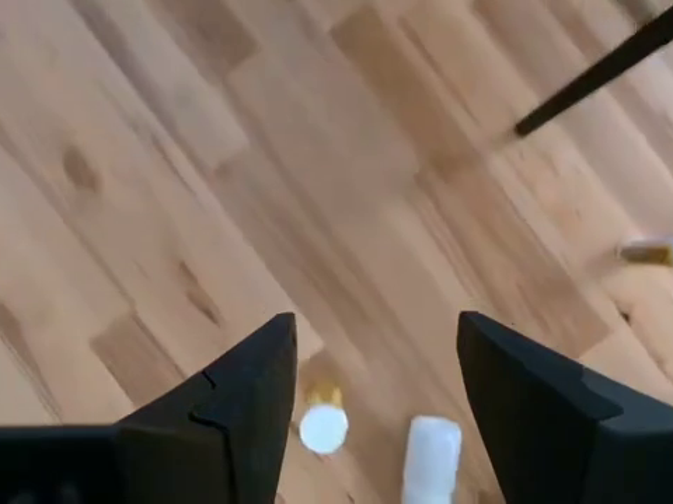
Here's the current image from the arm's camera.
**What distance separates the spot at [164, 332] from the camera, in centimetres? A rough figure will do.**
32 centimetres, roughly.

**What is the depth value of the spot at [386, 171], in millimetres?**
The spot at [386, 171] sits about 318 millimetres away.

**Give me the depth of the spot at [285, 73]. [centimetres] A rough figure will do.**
Approximately 32 centimetres.

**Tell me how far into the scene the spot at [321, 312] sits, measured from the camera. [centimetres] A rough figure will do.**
It's about 32 centimetres away.

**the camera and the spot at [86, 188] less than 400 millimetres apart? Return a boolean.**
true

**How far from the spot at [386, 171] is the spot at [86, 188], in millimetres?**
Roughly 210 millimetres in a straight line.

